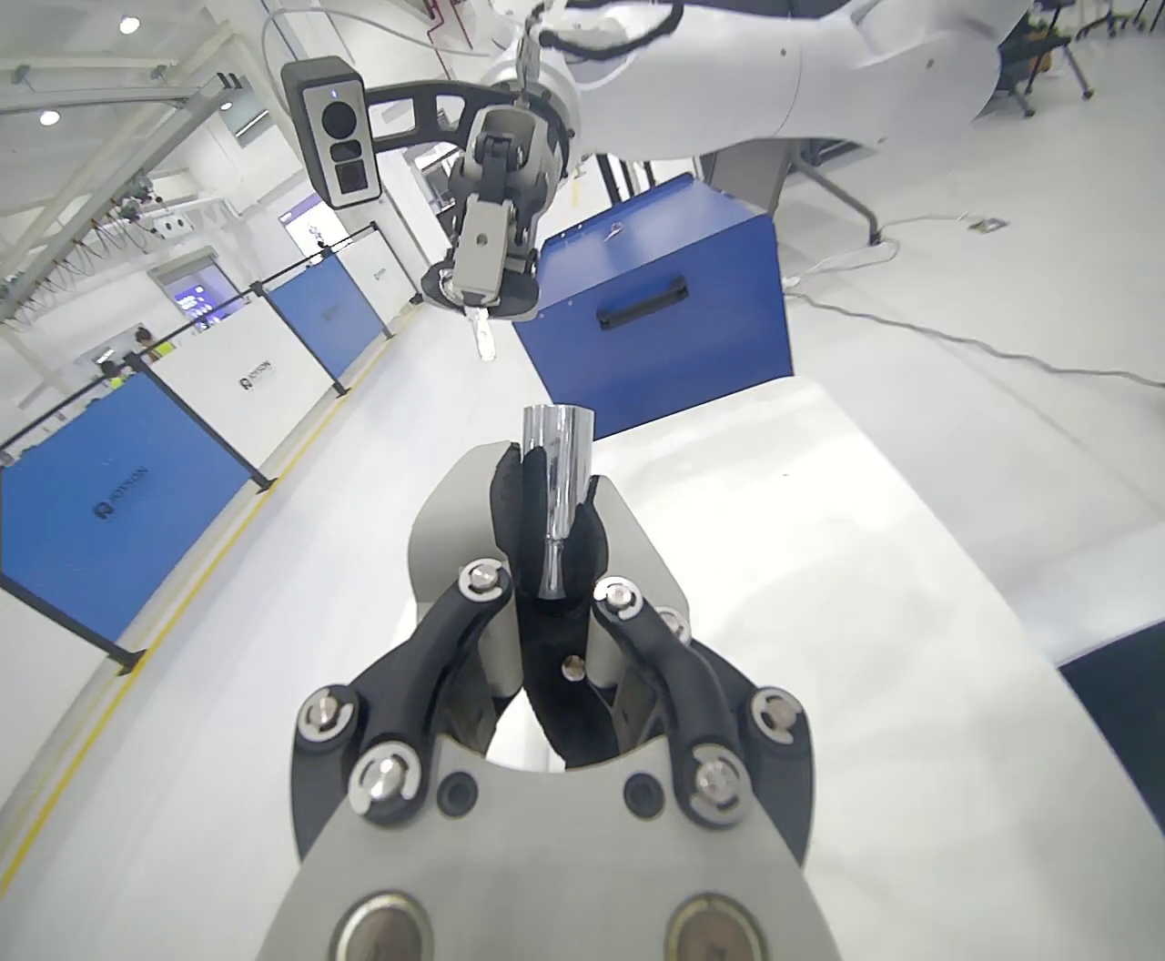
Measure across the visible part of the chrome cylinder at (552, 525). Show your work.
Actual size ≈ 5.2 cm
Opposite edges: (548, 599), (560, 404)
Size in the image = sqrt((560 - 548)^2 + (599 - 404)^2) = 195 px
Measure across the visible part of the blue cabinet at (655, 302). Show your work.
Actual size ≈ 39.8 cm
Opposite edges: (525, 346), (776, 262)
Size in the image = sqrt((776 - 525)^2 + (346 - 262)^2) = 265 px
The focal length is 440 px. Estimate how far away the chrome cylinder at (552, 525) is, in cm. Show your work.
Distance from the camera = focal length * actual size / size in the image = 440 * 5.2 / 195 = 11.7 cm
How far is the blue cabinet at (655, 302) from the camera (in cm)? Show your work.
Distance from the camera = focal length * actual size / size in the image = 440 * 39.8 / 265 = 66.1 cm
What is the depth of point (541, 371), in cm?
75.6
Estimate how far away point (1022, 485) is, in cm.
96.9
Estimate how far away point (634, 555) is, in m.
0.101
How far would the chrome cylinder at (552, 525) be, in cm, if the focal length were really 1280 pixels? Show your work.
Distance from the camera = focal length * actual size / size in the image = 1280 * 5.2 / 195 = 34.1 cm
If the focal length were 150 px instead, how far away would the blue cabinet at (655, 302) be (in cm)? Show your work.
Distance from the camera = focal length * actual size / size in the image = 150 * 39.8 / 265 = 22.5 cm
